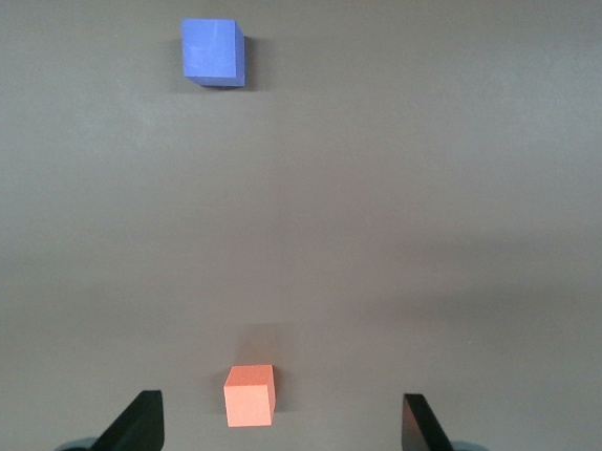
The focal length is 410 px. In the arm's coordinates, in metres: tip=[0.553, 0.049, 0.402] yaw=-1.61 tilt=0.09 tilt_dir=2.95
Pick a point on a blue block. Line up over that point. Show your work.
Blue block: pixel (213, 42)
Where the gripper would land: (306, 236)
Gap right in the image ≈ -0.099 m
Gap up in the image ≈ 0.233 m
Image right, in the arm's axes = (cos(yaw), sin(yaw)) = (cos(-1.61), sin(-1.61)) = (-0.039, -0.999)
Image up, in the arm's axes = (-sin(yaw), cos(yaw)) = (0.999, -0.039)
Move = gap right * image right + gap up * image up = -0.099 * (-0.039, -0.999) + 0.233 * (0.999, -0.039) = (0.237, 0.090) m
Goal = tip + move = (0.553, 0.049) + (0.237, 0.090) = (0.790, 0.139) m
Distance to move = sqrt(0.237^2 + 0.090^2) = 0.254 m
Lined up before the move (within 0.02 m)? 0.254 >= 0.02, so no
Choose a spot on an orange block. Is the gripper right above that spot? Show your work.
Orange block: pixel (249, 387)
Where the gripper would land: (306, 236)
Gap right in the image ≈ -0.079 m
Gap up in the image ≈ -0.198 m
Image right, in the arm's axes = (cos(yaw), sin(yaw)) = (cos(-1.61), sin(-1.61)) = (-0.039, -0.999)
Image up, in the arm's axes = (-sin(yaw), cos(yaw)) = (0.999, -0.039)
Move = gap right * image right + gap up * image up = -0.079 * (-0.039, -0.999) + (-0.198) * (0.999, -0.039) = (-0.195, 0.087) m
Goal = tip + move = (0.553, 0.049) + (-0.195, 0.087) = (0.358, 0.136) m
Distance to move = sqrt((-0.195)^2 + 0.087^2) = 0.214 m
Lined up (within 0.02 m)? 0.214 >= 0.02, so no
